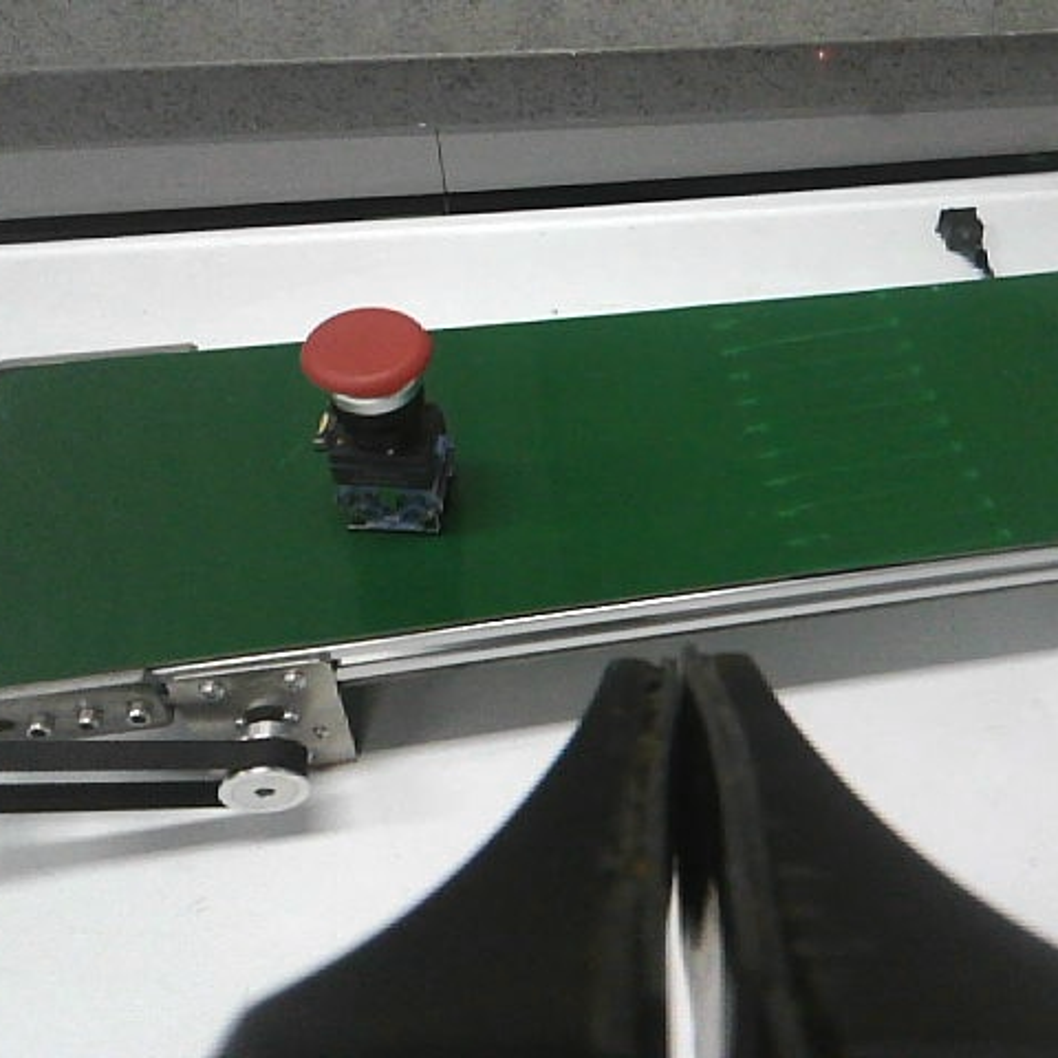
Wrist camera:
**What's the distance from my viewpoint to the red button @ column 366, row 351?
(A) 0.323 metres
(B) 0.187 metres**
A

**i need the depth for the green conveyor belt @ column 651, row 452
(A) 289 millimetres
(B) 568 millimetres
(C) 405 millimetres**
C

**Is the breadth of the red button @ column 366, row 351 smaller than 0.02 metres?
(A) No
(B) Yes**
A

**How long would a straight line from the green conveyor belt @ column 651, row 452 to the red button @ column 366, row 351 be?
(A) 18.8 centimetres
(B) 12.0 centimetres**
B

